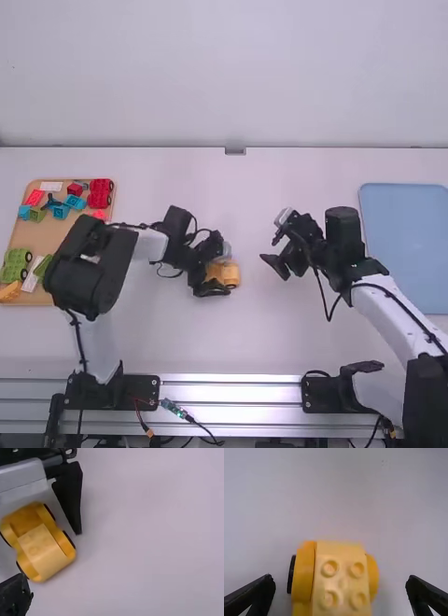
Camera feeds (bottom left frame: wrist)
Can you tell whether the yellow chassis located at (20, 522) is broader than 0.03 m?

yes

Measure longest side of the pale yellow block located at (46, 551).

roughly 0.052 m

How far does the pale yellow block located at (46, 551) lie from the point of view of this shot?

roughly 0.211 m

